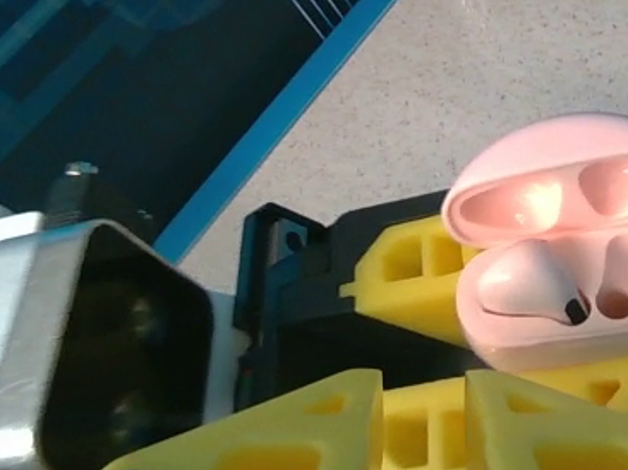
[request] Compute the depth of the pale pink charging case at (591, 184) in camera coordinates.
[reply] Its depth is about 12.0 centimeters.
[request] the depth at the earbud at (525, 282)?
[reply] Close to 11.6 centimeters.
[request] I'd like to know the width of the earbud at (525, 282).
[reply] roughly 1.6 centimeters
